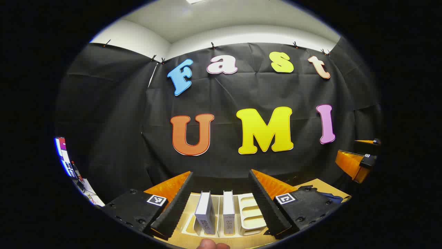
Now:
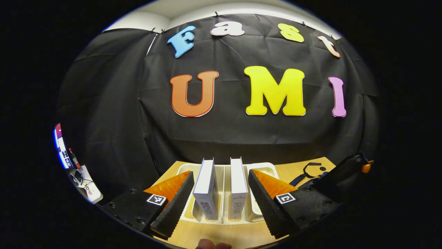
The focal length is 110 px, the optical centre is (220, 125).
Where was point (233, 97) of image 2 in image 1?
[226, 138]
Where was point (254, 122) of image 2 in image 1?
[246, 159]
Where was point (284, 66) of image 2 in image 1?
[273, 105]
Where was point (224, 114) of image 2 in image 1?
[219, 154]
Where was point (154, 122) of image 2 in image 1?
[156, 156]
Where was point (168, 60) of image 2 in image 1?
[168, 96]
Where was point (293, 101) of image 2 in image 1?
[281, 138]
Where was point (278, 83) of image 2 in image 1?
[267, 123]
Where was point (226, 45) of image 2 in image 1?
[220, 85]
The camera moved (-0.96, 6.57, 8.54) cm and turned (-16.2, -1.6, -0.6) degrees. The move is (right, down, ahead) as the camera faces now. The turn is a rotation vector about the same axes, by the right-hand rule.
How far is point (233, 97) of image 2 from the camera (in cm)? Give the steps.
In image 1: (226, 138)
Lens distortion: too large to triangulate
Depth by eye ≈ 49.6 cm
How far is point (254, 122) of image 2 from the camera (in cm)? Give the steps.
In image 1: (246, 159)
Lens distortion: too large to triangulate
Depth by eye ≈ 49.6 cm
